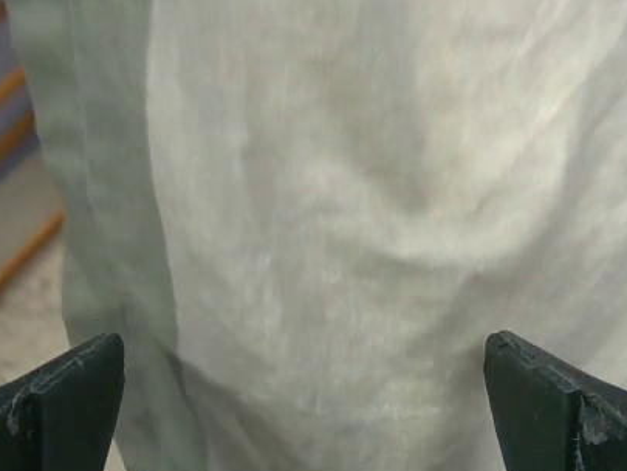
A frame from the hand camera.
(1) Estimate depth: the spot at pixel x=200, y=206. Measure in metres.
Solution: The camera sees the spot at pixel x=200, y=206 at a depth of 0.139m.
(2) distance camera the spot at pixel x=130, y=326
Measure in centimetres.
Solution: Measured from the camera, the spot at pixel x=130, y=326 is 15.2cm away.
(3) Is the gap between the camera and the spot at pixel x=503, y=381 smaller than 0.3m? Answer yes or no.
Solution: Yes
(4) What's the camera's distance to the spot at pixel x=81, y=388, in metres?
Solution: In this image, the depth of the spot at pixel x=81, y=388 is roughly 0.119m.
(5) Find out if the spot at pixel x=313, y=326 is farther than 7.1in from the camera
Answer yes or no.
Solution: No
